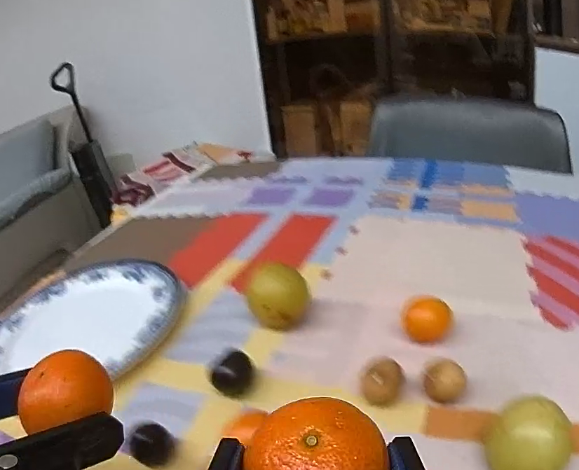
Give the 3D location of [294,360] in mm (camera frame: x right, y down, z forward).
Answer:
(3, 86, 290)

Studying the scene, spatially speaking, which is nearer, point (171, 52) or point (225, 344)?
point (225, 344)

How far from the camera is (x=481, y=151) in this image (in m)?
0.697

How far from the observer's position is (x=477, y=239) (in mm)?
424

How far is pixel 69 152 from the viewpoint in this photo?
6.099 feet

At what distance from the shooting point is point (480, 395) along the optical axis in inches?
9.26

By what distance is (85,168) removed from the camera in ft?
6.223

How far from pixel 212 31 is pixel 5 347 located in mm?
1625

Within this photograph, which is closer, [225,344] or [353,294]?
[225,344]

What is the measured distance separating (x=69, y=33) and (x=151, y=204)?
1827 millimetres

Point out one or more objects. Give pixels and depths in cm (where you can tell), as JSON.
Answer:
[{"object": "sofa", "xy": [7, 216], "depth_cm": 163.2}, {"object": "partly hidden orange", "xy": [247, 428]}]

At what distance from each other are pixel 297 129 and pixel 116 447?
1418mm

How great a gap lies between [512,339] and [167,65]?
186.3 centimetres

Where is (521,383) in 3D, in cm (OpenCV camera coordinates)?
(15.0, 9.0, 23.8)

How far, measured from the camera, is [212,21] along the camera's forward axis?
1.635 meters

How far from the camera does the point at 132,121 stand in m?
1.970

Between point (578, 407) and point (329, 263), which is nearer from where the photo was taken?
point (578, 407)

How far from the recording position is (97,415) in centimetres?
13.4
